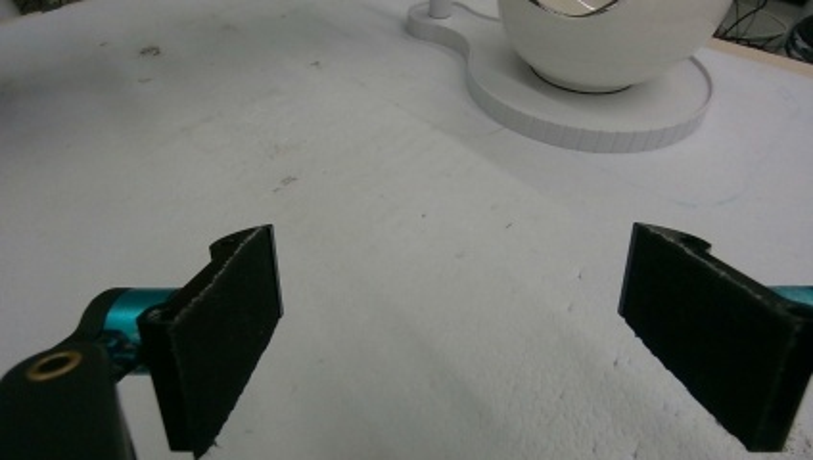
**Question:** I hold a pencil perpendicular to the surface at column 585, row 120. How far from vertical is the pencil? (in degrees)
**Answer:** 2

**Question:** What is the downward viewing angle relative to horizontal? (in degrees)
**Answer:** 47

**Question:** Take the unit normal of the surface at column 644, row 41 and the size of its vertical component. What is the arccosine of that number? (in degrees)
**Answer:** 78

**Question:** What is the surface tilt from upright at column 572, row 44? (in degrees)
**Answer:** 18

